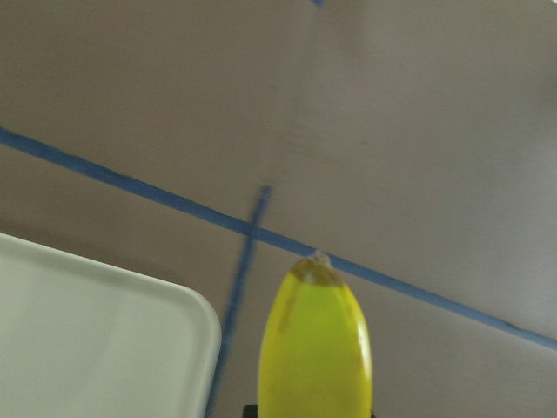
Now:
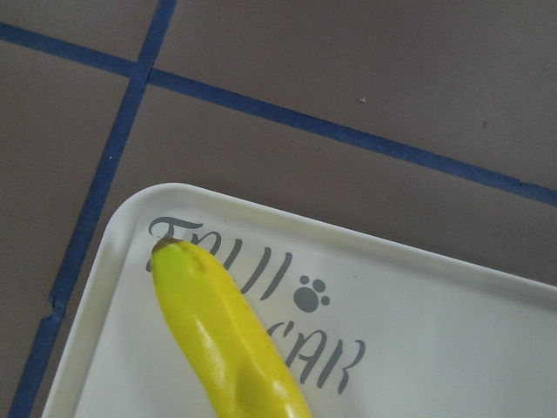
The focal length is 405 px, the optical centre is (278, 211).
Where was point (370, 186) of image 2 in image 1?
out of view
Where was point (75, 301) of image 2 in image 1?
out of view
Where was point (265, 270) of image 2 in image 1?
out of view
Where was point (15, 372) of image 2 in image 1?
out of view
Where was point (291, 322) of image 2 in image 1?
out of view
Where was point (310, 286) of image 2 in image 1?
out of view
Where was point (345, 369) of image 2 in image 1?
out of view
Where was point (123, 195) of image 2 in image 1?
out of view
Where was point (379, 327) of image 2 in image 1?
out of view
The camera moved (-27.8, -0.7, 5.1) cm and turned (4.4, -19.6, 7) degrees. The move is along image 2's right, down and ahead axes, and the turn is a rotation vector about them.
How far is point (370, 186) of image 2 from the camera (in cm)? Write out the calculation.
In image 1: out of view, so can't triangulate
Estimated depth ≈ 23.5 cm
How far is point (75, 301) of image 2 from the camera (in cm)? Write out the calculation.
In image 1: out of view, so can't triangulate
Estimated depth ≈ 20.8 cm
